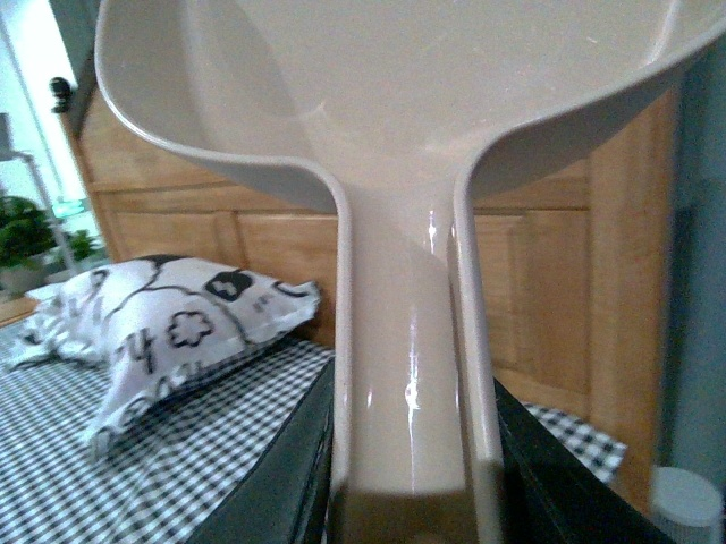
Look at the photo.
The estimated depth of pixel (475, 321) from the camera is 8 cm.
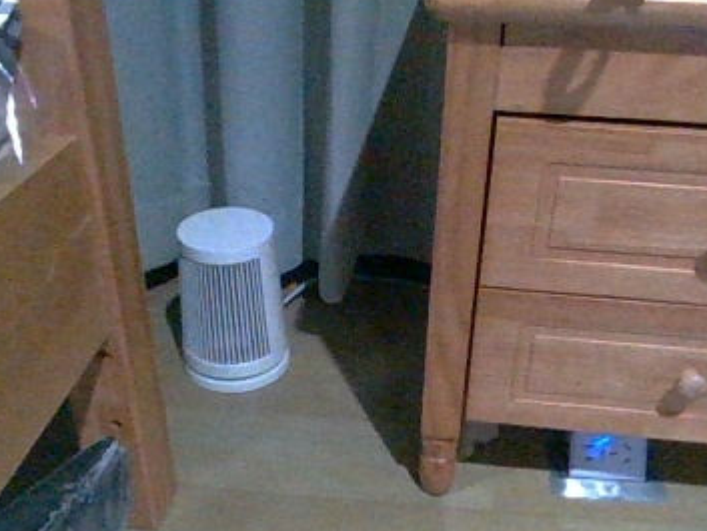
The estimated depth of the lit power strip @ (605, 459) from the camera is 81 cm.
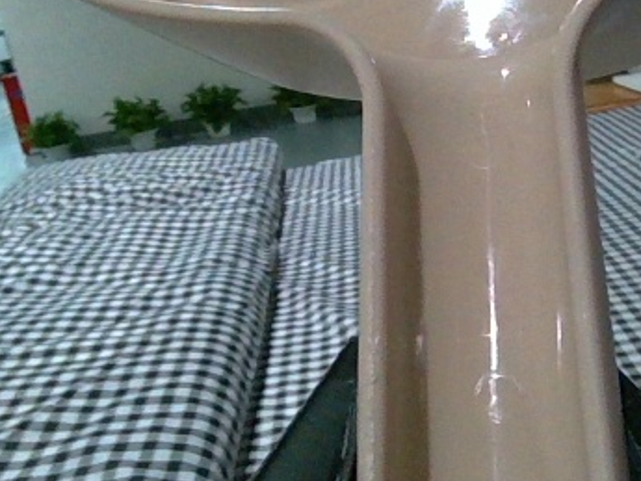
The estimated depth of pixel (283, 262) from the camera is 107 cm.
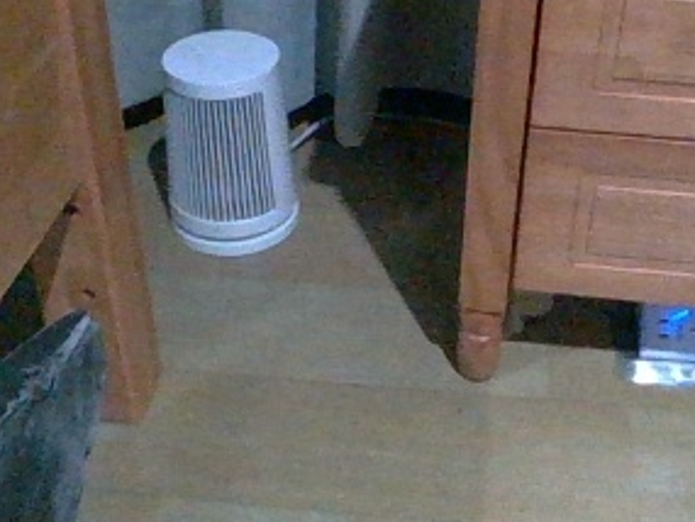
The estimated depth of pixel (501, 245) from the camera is 71 cm.
